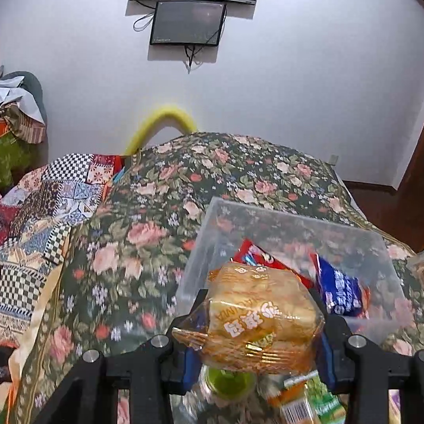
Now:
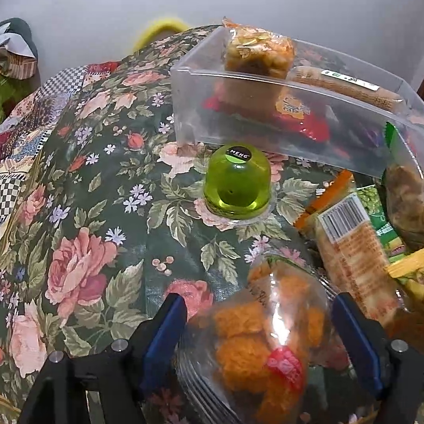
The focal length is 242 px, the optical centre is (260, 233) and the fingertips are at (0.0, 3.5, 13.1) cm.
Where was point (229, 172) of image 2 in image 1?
[223, 380]
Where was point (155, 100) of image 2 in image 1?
[160, 276]
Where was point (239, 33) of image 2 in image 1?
[228, 286]
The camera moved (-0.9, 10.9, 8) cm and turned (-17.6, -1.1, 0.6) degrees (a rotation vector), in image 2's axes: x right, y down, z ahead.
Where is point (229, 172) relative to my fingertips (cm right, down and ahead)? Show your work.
Match in image 1: (223, 380)
Lens distortion: too large to triangulate
Estimated depth ≈ 14.3 cm
Right of the camera = (x - centre x) * depth / focal length = (229 - 260) * 14.3 / 242 = -1.8 cm
Down from the camera = (y - centre y) * depth / focal length = (172 - 233) * 14.3 / 242 = -3.6 cm
Offset = (right, down, depth) - fingertips = (-1.8, -3.6, 14.3) - (0.0, 3.5, 13.1) = (-1.8, -7.1, 1.2) cm
Would closing now pinch that exact spot? no
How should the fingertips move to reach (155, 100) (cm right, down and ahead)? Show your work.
Match in image 1: (160, 276)
Lens distortion: too large to triangulate
Estimated depth ≈ 21.6 cm
Right of the camera ≈ -11.4 cm
Down from the camera ≈ -14.5 cm
Offset = (right, down, depth) - fingertips = (-11.4, -14.5, 21.6) - (0.0, 3.5, 13.1) = (-11.4, -18.0, 8.5) cm
Would closing now pinch that exact spot? no
